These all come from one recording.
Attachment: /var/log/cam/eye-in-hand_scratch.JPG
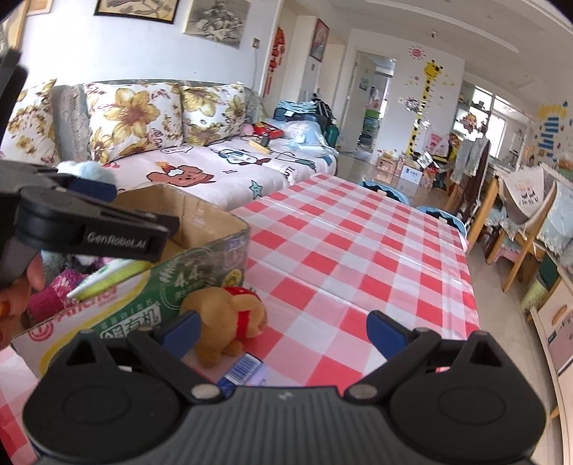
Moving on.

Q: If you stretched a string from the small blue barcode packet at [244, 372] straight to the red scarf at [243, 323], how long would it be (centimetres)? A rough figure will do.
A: The 3D distance between the small blue barcode packet at [244, 372] and the red scarf at [243, 323] comes to 6 centimeters.
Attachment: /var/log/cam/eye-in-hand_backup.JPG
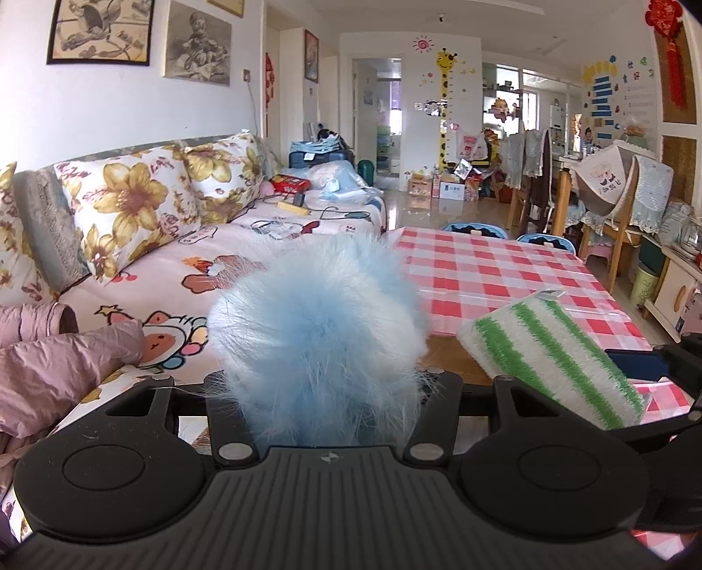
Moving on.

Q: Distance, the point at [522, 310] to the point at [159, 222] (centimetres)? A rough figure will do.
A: The 3D distance between the point at [522, 310] and the point at [159, 222] comes to 92 centimeters.
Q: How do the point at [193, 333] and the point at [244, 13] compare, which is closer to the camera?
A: Between the point at [193, 333] and the point at [244, 13], the one that comes first in depth is the point at [193, 333].
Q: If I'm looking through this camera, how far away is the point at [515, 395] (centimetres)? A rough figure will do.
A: The depth of the point at [515, 395] is 8 centimeters.
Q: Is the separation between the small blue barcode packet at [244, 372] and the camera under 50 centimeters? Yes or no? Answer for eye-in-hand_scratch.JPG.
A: Yes
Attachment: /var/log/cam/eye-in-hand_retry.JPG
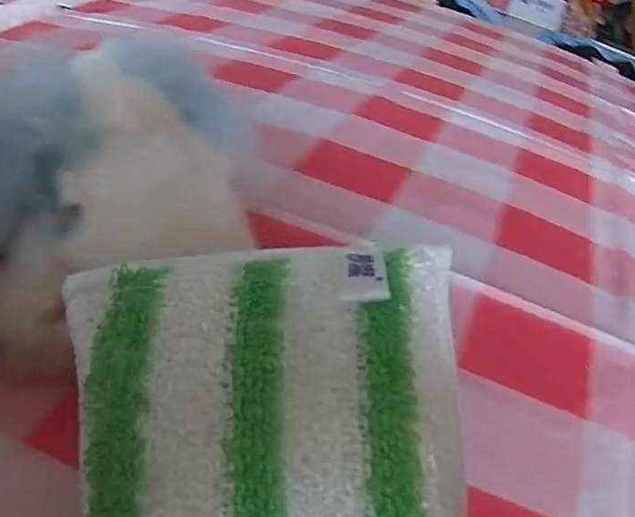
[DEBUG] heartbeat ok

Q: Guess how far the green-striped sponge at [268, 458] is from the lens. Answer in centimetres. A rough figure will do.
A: The distance between the lens and the green-striped sponge at [268, 458] is 12 centimeters.
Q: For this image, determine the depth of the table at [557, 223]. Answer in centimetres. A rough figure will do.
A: The table at [557, 223] has a depth from the camera of 34 centimeters.
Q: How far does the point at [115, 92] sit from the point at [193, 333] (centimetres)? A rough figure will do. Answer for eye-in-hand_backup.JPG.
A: As the crow flies, the point at [193, 333] to the point at [115, 92] is 96 centimeters.
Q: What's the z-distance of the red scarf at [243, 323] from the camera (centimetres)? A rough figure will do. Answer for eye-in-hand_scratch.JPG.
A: The estimated depth of the red scarf at [243, 323] from the camera is 25 centimeters.
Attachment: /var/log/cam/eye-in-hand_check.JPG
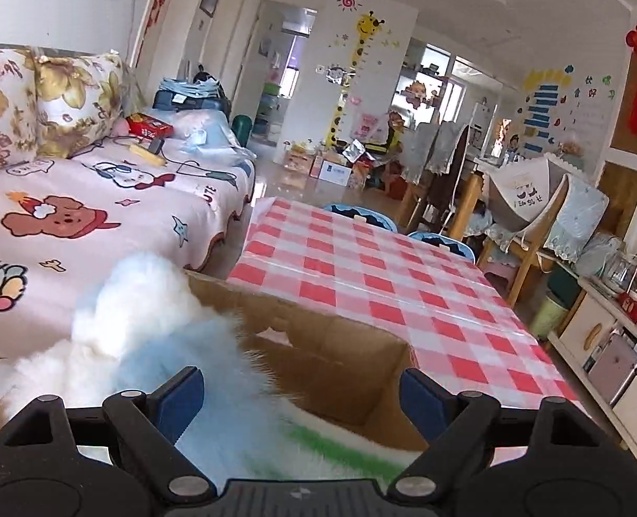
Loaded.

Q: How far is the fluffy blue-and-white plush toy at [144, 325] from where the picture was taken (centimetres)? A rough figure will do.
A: From the lens, the fluffy blue-and-white plush toy at [144, 325] is about 15 centimeters away.
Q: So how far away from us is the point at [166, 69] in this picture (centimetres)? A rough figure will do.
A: The z-distance from the camera to the point at [166, 69] is 230 centimeters.
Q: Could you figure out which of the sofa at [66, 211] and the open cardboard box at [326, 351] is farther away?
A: Between the sofa at [66, 211] and the open cardboard box at [326, 351], the object deeper in the scene is the sofa.
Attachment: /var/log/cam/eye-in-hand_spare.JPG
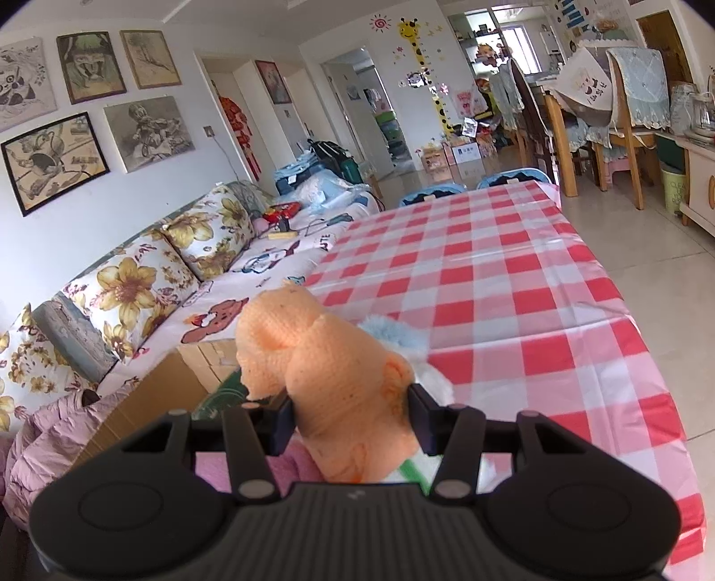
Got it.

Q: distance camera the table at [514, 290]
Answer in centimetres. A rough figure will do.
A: The table at [514, 290] has a depth from the camera of 38 centimeters.
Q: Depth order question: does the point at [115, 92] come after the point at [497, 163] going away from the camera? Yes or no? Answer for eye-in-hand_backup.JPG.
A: No
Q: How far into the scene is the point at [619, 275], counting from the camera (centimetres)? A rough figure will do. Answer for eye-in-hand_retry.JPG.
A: The camera depth at the point at [619, 275] is 30 centimeters.
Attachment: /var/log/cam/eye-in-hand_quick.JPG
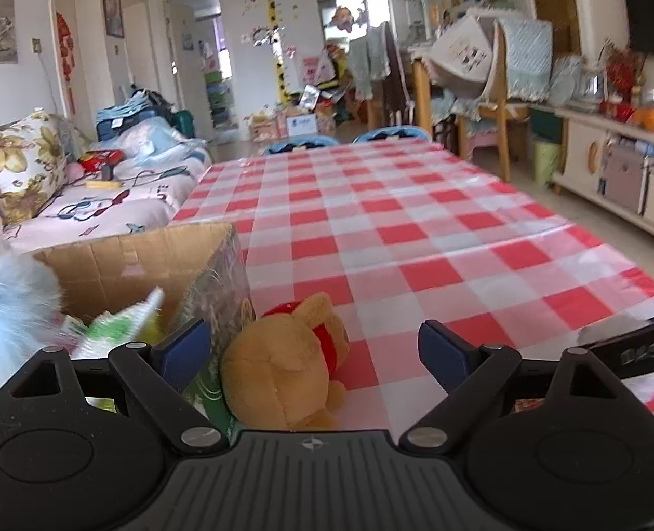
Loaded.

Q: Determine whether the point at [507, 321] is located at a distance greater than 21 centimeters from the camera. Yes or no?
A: Yes
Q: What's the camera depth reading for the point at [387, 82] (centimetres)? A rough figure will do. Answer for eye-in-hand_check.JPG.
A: From where the picture was taken, the point at [387, 82] is about 360 centimeters away.
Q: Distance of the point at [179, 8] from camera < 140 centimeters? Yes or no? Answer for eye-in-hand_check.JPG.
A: No
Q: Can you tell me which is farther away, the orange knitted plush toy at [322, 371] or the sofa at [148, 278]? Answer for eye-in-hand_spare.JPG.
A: Between the orange knitted plush toy at [322, 371] and the sofa at [148, 278], the one lying at greater depth is the sofa.
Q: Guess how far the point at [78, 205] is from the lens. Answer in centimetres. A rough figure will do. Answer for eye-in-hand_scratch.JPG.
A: From where the picture was taken, the point at [78, 205] is about 11 centimeters away.
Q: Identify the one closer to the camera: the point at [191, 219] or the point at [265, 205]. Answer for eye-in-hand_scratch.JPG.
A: The point at [191, 219] and the point at [265, 205] differ in depth, and the closer of them is the point at [191, 219].
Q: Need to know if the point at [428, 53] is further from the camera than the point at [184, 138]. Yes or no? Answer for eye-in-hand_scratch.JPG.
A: Yes
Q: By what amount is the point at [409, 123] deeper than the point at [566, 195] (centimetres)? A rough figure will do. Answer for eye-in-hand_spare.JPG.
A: The point at [409, 123] sits deeper in the scene than the point at [566, 195], by 179 centimeters.
